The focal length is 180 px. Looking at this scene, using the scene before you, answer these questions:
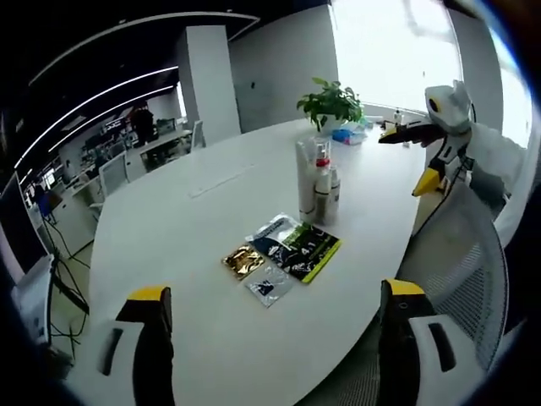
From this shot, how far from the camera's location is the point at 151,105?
3.660 m

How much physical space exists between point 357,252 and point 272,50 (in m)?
3.429

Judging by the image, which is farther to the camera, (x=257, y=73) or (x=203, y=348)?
(x=257, y=73)

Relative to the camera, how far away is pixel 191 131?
7.380ft

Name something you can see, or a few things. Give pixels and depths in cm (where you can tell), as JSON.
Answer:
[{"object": "silvery pouch", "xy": [269, 229], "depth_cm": 38.5}, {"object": "small clear sachet", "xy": [267, 285]}, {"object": "white table", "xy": [194, 228], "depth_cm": 41.9}, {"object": "potted plant", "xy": [330, 100], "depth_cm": 86.6}, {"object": "gold sachet", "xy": [243, 259], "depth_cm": 32.9}, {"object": "dark green-and-yellow packet", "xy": [303, 248], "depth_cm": 33.1}]

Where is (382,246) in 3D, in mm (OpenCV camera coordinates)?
(217, 87, 304)

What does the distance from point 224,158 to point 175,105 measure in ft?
16.752

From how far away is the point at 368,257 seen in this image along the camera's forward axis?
0.291 meters

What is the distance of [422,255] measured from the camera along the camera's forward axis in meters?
0.256

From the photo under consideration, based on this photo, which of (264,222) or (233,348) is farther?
(264,222)

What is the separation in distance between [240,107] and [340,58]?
7.929ft

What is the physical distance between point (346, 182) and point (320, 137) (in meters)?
0.543

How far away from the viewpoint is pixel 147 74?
2.888 meters

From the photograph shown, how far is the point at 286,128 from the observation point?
1.225 m

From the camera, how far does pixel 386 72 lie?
147.4cm

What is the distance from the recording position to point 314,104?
3.095 feet

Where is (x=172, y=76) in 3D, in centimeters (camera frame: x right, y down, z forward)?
(-296.4, -367.9, 361.2)

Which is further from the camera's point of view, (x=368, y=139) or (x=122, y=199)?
(x=368, y=139)
